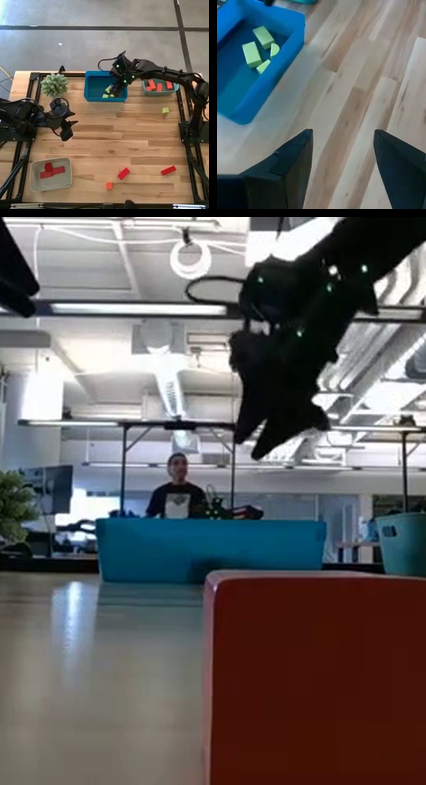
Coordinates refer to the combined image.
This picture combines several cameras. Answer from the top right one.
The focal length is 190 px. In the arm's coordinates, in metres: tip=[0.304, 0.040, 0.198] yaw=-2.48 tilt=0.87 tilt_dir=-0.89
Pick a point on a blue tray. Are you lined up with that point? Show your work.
Blue tray: pixel (242, 107)
Going straight down, the gripper lands at: (339, 185)
Error right in the picture ≈ -0.153 m
Error up in the picture ≈ 0.108 m
Picture right, in the arm's axes = (cos(yaw), sin(yaw)) = (cos(-2.48), sin(-2.48)) = (-0.789, -0.614)
Picture up, in the arm's axes = (-sin(yaw), cos(yaw)) = (0.614, -0.789)
Move = error right × picture right + error up × picture up = -0.153 × (-0.789, -0.614) + 0.108 × (0.614, -0.789) = (0.187, 0.009) m
Target = tip + move = (0.304, 0.040) + (0.187, 0.009) = (0.491, 0.049) m
Length of the move = √(0.187² + 0.009²) = 0.187 m
Lined up (within 0.02 m)? 0.187 ≥ 0.02, so no
